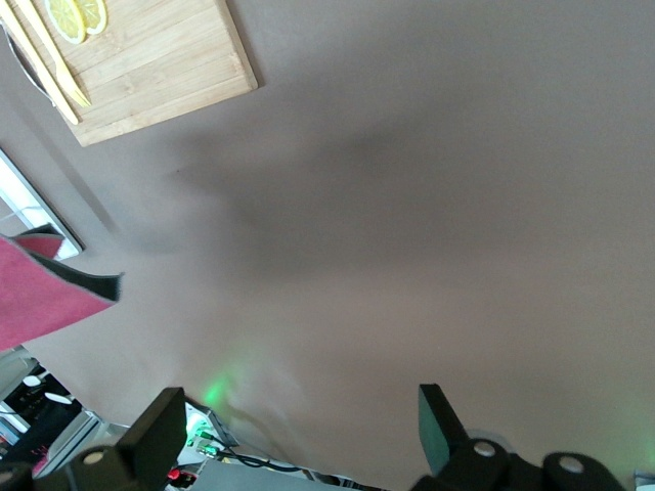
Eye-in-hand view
### Estimate the extra distance from the camera to the spot at pixel (287,167) compared with the spot at pixel (421,410).
34.0 centimetres.

### Which has the larger depth value, the spot at pixel (374,163) or the spot at pixel (527,444)?
The spot at pixel (527,444).

### In the actual world, the spot at pixel (449,328) is how far from the spot at pixel (483,206)?
19.1 centimetres.

### what is distance between the spot at pixel (374,163) and the spot at pixel (527,444)
49.9 centimetres.

